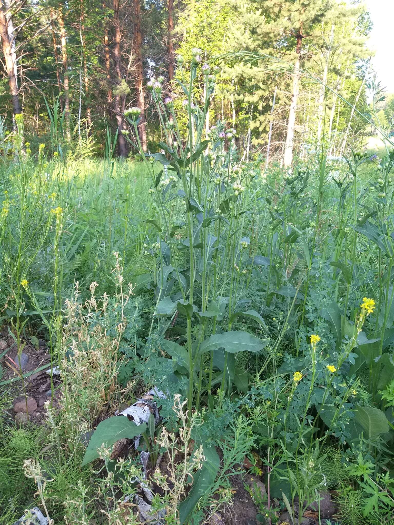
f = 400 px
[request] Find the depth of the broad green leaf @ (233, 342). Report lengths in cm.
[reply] ~103.3 cm
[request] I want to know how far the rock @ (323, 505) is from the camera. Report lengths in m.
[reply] ~1.030 m
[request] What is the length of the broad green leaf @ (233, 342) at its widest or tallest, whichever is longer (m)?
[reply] ~0.170 m
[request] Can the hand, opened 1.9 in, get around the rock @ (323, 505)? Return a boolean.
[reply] false
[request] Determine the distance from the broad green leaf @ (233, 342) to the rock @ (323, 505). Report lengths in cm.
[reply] ~47.6 cm
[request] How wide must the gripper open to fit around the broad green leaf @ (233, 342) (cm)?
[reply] ~5.7 cm
